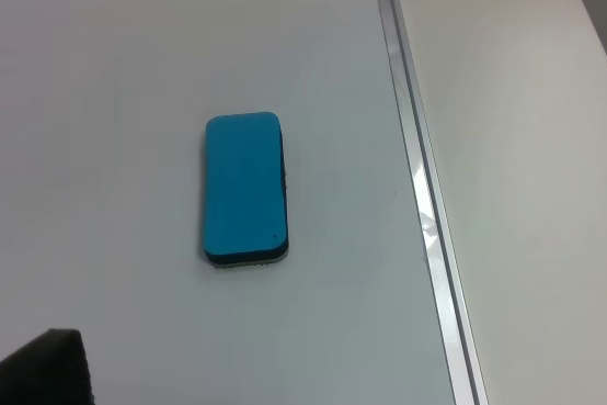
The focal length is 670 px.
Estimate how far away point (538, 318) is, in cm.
38.7
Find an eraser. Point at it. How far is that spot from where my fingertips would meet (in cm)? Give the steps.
Where the fingertips would meet: pixel (366, 386), depth ≈ 12.0 cm
Eraser: pixel (243, 187), depth ≈ 42.7 cm
Forward = object depth - fingertip depth = 42.7 - 12.0 = 30.7 cm
Right of the fingertips ≈ -7.2 cm
Down from the fingertips ≈ -5.1 cm
Total distance = √(forward² + right² + down²) = √(30.7² + (-7.2)² + (-5.1)²) = 31.9 cm
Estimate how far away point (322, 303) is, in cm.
39.5
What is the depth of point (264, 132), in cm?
45.4
